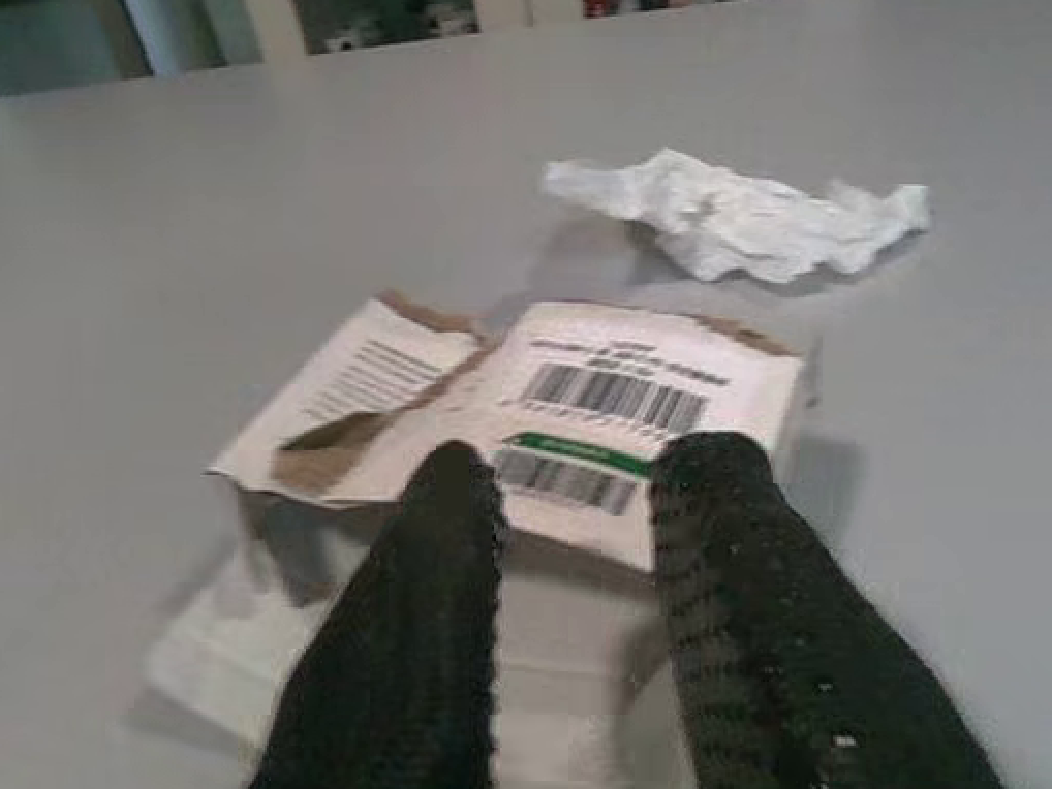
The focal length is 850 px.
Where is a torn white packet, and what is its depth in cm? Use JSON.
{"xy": [724, 222], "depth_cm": 24.7}
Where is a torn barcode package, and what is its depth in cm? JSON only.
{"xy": [573, 401], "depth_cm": 16.0}
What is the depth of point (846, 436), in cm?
18.2
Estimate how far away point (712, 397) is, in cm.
15.6
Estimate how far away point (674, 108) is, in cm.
38.0
